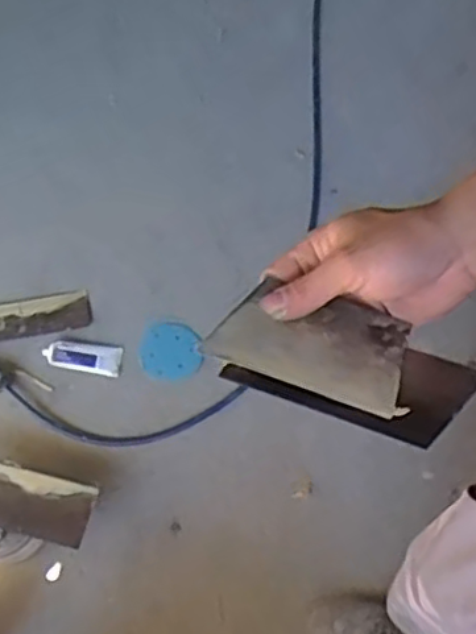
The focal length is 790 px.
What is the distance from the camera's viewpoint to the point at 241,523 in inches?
53.01

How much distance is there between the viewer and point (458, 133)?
183.9 centimetres

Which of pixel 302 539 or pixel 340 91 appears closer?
pixel 302 539

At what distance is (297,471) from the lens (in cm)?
136.4

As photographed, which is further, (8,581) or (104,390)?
(104,390)

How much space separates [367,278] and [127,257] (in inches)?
46.53

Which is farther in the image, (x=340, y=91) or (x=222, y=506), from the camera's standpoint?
(x=340, y=91)

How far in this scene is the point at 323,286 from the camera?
467 mm

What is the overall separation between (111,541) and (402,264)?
1022 millimetres

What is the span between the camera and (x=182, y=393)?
4.681 feet

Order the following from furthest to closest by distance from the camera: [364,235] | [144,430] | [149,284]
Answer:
[149,284], [144,430], [364,235]

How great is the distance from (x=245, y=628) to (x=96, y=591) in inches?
9.86

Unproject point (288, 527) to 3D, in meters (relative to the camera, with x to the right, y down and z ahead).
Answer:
(0.084, 0.355, 1.342)

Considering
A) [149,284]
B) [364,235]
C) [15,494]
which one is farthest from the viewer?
[149,284]

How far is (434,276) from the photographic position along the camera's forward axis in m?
0.460

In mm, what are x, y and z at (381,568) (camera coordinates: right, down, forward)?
(235, 412, 1308)

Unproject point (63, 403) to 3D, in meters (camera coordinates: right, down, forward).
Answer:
(-0.311, 0.155, 1.411)

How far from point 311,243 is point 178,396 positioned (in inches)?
38.10

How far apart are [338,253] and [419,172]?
4.556ft

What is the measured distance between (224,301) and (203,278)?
0.064 m

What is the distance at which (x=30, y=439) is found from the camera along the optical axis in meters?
1.373

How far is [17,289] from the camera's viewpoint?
59.56 inches

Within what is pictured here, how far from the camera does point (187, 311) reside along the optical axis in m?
1.534
